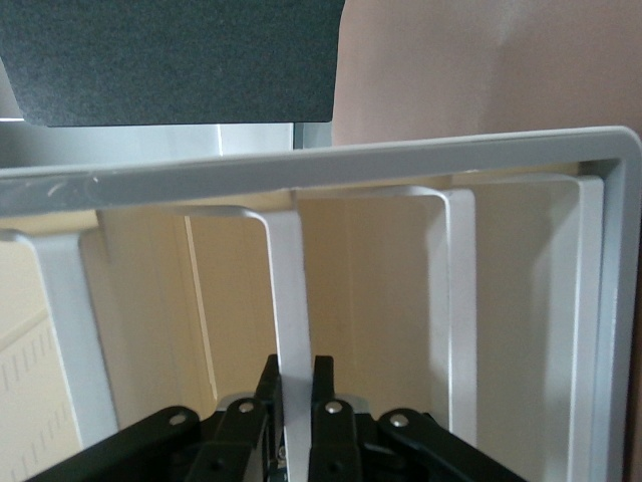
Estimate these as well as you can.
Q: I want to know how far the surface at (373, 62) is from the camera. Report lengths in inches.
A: 17
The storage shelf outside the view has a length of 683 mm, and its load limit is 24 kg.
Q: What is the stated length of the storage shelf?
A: 683 mm
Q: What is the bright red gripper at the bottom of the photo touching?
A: The gripper is black, not red; it is touching a pale divider.
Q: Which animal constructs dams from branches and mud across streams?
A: The beaver constructs dams from branches and mud across streams.
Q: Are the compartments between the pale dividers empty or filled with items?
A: The visible compartments between the dividers appear to be empty.
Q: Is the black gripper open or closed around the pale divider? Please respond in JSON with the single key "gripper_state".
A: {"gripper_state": "closed"}
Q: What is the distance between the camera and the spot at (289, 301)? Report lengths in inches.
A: 5
